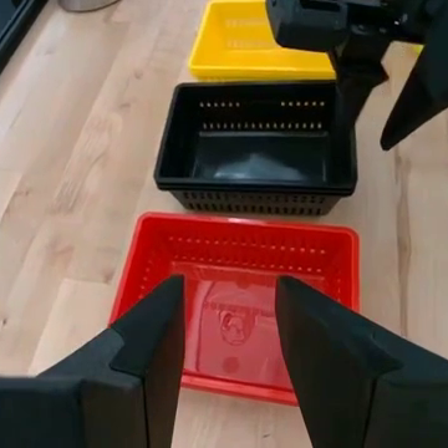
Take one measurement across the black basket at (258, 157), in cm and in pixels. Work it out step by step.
Real size: about 15.6 cm
Edge pixels: (161, 148), (354, 148)
Size in pixels = 354 - 161 = 193 px
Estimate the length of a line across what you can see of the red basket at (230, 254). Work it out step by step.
Real size: about 11.2 cm
Edge pixels: (225, 393), (244, 221)
Size in pixels = sqrt((244 - 225)^2 + (393 - 221)^2) = 173 px
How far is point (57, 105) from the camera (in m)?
0.488
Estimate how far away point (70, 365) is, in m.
0.061
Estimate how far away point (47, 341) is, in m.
0.333
